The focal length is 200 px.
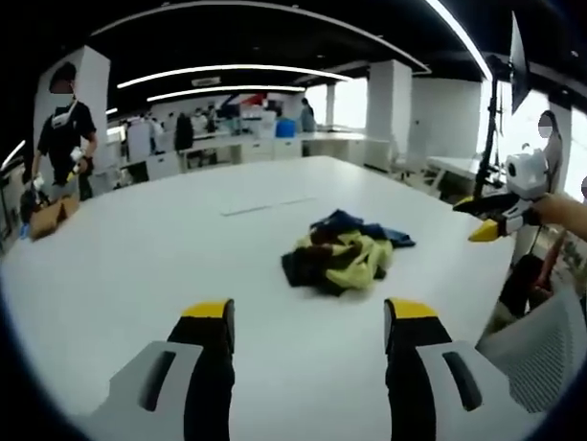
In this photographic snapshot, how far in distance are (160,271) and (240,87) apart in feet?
20.459

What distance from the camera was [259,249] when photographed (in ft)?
1.317

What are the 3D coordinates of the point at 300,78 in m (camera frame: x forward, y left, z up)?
(5.079, -0.133, 4.303)

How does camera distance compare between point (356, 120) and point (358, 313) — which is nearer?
point (358, 313)

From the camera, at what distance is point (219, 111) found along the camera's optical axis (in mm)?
5026

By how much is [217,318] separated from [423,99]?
5135 millimetres

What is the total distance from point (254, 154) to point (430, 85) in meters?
4.171

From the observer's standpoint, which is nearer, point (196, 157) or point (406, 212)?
point (406, 212)

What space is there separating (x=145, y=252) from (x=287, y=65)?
5443mm

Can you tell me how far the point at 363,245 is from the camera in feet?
1.042

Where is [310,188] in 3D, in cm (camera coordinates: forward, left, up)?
(72.1, -6.1, 11.5)

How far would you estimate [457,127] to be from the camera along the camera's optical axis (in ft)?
9.273

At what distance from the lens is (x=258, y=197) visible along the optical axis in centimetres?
65.4

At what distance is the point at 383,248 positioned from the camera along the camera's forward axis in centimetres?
33.9

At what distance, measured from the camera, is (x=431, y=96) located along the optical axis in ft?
10.088

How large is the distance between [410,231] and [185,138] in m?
2.340

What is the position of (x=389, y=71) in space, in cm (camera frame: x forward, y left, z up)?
(292.1, -186.5, 299.1)

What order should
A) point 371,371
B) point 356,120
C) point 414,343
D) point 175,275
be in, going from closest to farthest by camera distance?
point 414,343 → point 371,371 → point 175,275 → point 356,120

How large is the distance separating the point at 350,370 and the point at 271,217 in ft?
1.348

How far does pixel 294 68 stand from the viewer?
3.949 metres

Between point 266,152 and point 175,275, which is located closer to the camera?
point 175,275

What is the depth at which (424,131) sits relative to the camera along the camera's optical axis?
351.7 centimetres

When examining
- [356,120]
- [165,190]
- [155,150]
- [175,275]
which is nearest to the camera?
[175,275]
